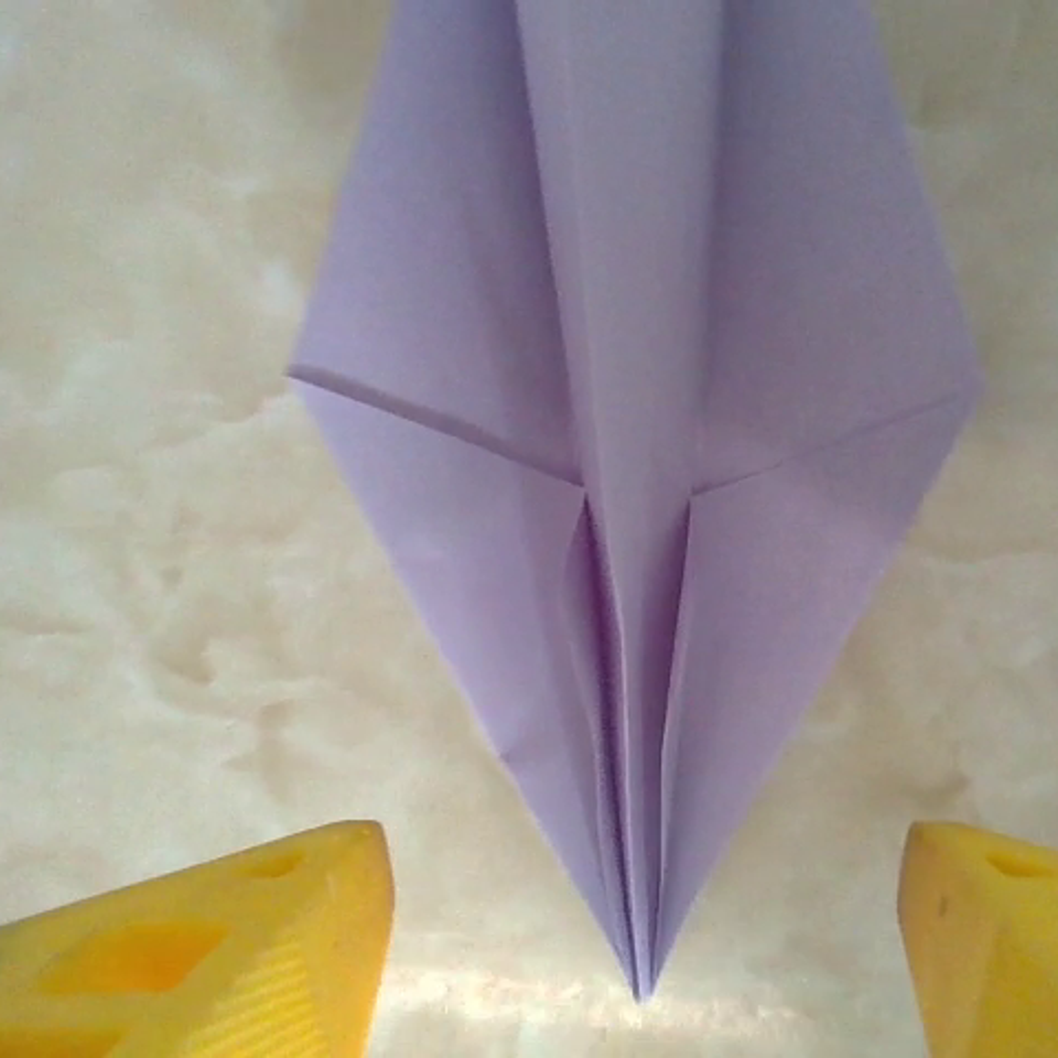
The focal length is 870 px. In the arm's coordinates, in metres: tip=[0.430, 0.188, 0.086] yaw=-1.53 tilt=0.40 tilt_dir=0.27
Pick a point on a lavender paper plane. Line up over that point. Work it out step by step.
Lavender paper plane: at (677, 545)
Spot straight below the gripper: (680, 705)
Offset right in the image: about 0.000 m
Offset up in the image: about 0.030 m
Image right, in the arm's axes = (cos(yaw), sin(yaw)) = (cos(-1.53), sin(-1.53)) = (0.041, -0.999)
Image up, in the arm's axes = (-sin(yaw), cos(yaw)) = (0.999, 0.041)
Move = offset right * image right + offset up * image up = 0.000 * (0.041, -0.999) + 0.030 * (0.999, 0.041) = (0.030, 0.001) m
Goal = tip + move = (0.430, 0.188) + (0.030, 0.001) = (0.460, 0.189) m
Distance to move = sqrt(0.030^2 + 0.001^2) = 0.030 m
Lined up to begin with (within 0.02 m)? 0.030 >= 0.02, so no
